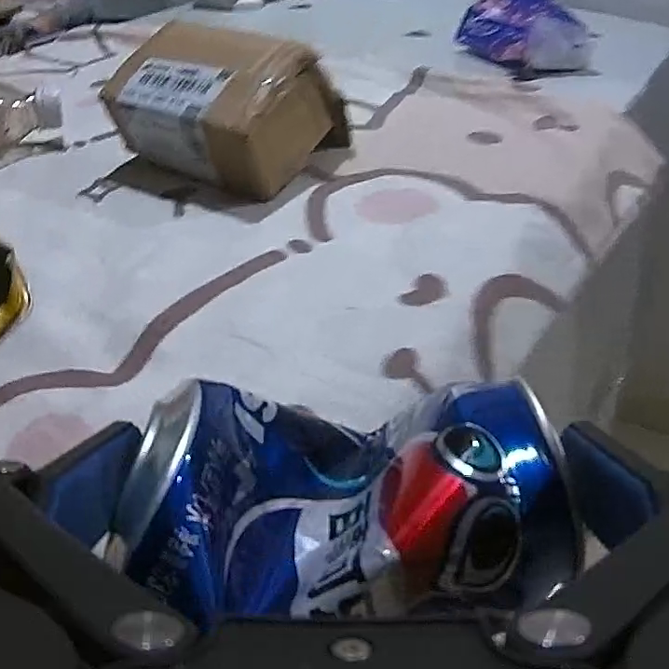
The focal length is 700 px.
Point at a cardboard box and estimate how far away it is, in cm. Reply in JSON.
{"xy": [236, 110], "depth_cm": 38.0}
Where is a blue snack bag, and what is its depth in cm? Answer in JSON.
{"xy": [520, 31], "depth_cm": 63.6}
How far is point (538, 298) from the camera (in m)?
0.34
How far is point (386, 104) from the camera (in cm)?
54.5
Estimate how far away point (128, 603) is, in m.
0.06
